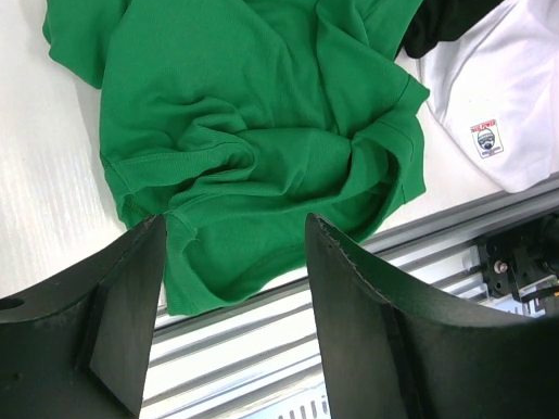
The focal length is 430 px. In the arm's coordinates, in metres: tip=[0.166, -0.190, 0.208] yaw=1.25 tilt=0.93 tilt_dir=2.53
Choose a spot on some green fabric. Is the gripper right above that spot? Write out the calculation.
Green fabric: at (237, 34)
Going straight down, the gripper lands at: (152, 197)
Gap right in the image ≈ 0.063 m
Gap up in the image ≈ 0.125 m
Image right, in the arm's axes = (cos(yaw), sin(yaw)) = (cos(1.25), sin(1.25)) = (0.315, 0.949)
Image up, in the arm's axes = (-sin(yaw), cos(yaw)) = (-0.949, 0.315)
Move = gap right * image right + gap up * image up = 0.063 * (0.315, 0.949) + 0.125 * (-0.949, 0.315) = (-0.099, 0.099) m
New position = tip + move = (0.166, -0.190) + (-0.099, 0.099) = (0.067, -0.091) m
Length of the move = sqrt((-0.099)^2 + 0.099^2) = 0.140 m
Lined up (within 0.02 m)? 0.140 >= 0.02, so no
